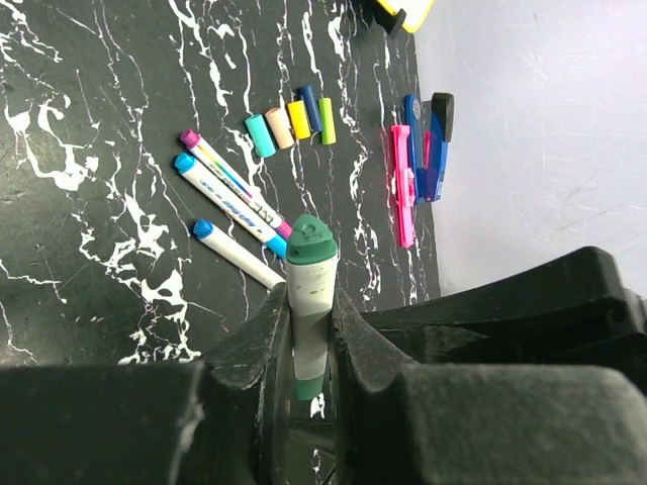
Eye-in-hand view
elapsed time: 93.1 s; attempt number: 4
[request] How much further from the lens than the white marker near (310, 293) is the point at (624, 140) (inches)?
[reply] The depth offset of the point at (624, 140) relative to the white marker near (310, 293) is 15.9 inches.
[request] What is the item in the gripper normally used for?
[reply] Writing or drawing
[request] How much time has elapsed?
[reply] 93.1 s
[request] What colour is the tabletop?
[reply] The tabletop is black with white veins.
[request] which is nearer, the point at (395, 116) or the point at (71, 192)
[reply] Of the point at (395, 116) and the point at (71, 192), the lower depth value goes to the point at (71, 192).
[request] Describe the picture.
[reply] A black gripper holds a white marker with green ends above a dark marbled surface where other markers, a row of small coloured pieces, and pink and blue objects lie.
